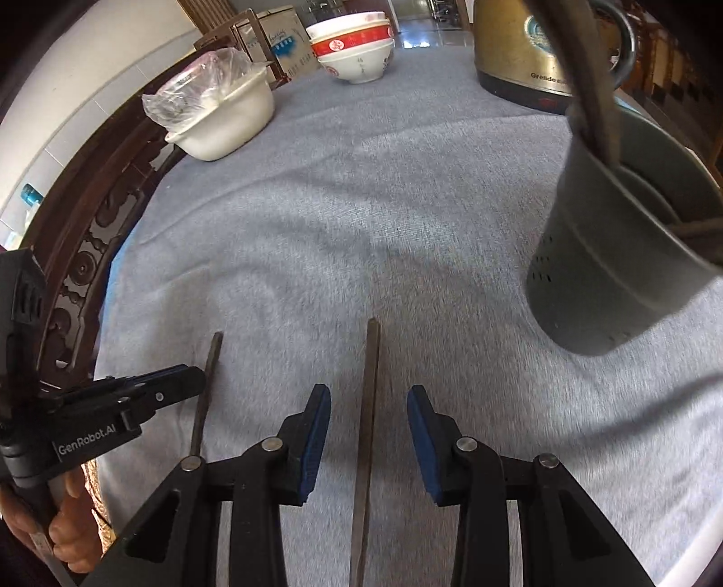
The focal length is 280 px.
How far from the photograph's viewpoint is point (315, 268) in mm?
180

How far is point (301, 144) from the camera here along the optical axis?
0.839 ft

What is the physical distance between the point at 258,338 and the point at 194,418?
0.08 meters

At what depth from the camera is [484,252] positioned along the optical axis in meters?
0.15

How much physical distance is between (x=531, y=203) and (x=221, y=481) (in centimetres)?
21.8

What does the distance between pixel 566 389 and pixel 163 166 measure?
0.69 metres

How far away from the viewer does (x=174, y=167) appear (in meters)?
0.39

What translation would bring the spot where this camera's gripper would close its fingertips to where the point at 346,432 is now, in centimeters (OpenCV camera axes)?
(-1.1, 2.3, 0.7)

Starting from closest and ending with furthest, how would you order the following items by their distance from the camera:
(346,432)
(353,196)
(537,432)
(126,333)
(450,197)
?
(537,432) < (346,432) < (450,197) < (353,196) < (126,333)

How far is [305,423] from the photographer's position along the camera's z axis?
0.09m

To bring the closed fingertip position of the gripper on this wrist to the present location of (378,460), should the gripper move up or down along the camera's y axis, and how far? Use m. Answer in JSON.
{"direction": "down", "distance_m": 0.034}

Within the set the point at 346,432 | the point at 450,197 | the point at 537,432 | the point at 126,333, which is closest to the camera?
the point at 537,432

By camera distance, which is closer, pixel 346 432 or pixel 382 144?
pixel 346 432

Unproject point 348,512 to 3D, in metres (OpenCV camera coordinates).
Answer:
(-0.009, 0.100, 0.119)

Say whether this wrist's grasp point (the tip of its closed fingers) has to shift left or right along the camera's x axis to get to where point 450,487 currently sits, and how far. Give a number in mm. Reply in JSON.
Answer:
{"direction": "right", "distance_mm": 22}

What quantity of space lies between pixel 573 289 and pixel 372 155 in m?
0.20

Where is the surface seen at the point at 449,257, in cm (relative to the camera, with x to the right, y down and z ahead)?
(4.9, -3.6, 15.6)

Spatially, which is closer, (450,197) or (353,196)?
(450,197)

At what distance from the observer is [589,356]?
4.33 inches

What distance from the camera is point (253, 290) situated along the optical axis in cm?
19.1

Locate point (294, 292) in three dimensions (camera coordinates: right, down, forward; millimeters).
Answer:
(-47, -17, 178)

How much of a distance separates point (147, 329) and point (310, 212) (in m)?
0.20

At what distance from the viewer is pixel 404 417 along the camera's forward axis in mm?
131

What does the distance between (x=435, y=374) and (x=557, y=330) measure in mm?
66

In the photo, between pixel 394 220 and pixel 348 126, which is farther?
pixel 348 126

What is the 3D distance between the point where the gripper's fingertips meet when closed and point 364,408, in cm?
1.4

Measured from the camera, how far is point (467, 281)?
0.15 meters
